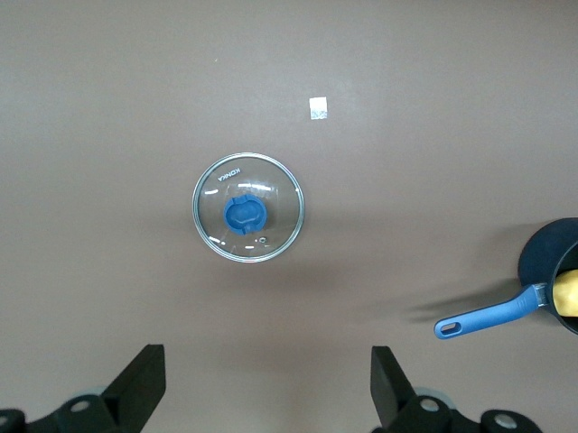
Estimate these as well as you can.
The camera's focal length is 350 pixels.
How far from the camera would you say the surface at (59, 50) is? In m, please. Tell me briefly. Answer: About 0.499 m from the camera.
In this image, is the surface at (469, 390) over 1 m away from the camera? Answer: nope
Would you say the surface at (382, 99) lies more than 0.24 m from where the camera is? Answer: yep
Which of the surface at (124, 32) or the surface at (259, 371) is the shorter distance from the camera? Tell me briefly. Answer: The surface at (124, 32) is closest.
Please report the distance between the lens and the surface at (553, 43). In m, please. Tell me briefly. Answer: Approximately 0.499 m.
